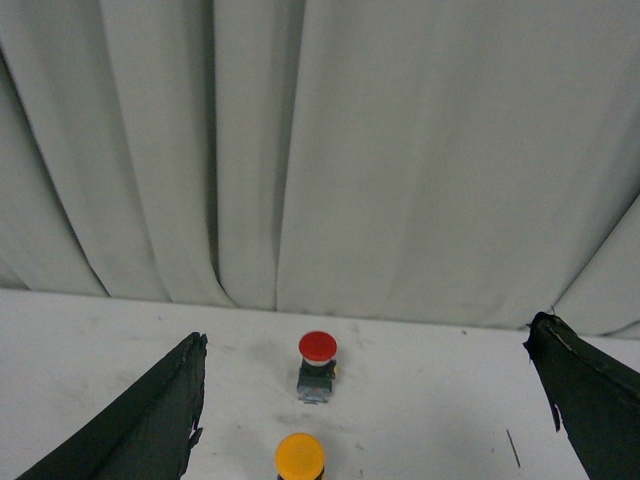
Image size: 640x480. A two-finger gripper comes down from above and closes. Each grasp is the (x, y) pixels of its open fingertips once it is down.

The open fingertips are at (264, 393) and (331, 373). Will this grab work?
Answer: No

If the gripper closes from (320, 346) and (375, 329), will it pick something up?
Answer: No

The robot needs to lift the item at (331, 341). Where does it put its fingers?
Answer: [[289, 362], [344, 365]]

